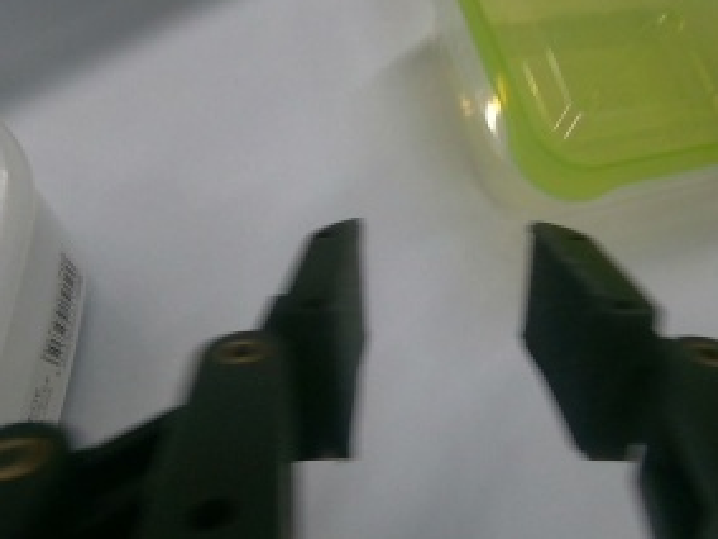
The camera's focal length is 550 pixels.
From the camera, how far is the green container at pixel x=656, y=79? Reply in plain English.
Looking through the camera, the green container at pixel x=656, y=79 is about 22.3 centimetres away.

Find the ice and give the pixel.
I can't find the ice in this picture.

